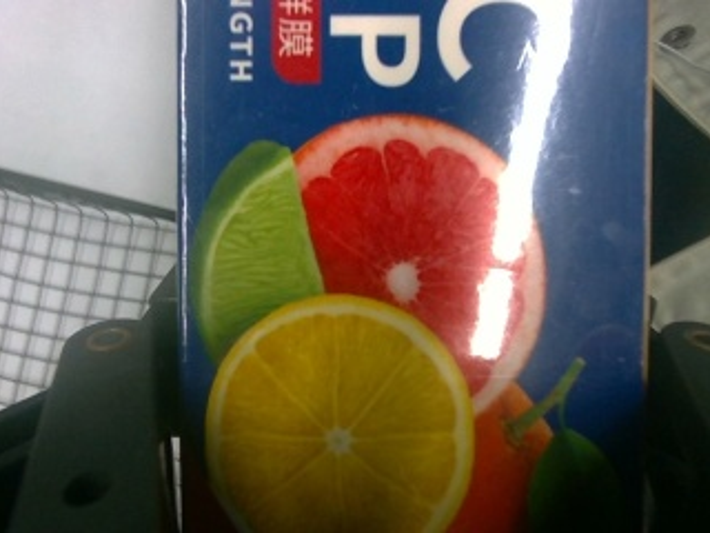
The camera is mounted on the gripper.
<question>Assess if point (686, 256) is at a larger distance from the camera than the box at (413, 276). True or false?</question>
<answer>True.</answer>
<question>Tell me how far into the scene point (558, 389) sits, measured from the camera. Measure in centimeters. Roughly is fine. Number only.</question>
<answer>7</answer>
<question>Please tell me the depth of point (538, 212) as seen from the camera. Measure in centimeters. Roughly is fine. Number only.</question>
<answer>7</answer>
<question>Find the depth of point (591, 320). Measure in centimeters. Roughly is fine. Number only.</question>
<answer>7</answer>
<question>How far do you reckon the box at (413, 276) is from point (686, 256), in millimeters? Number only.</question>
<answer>259</answer>
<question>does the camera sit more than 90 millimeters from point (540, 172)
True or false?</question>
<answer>False.</answer>
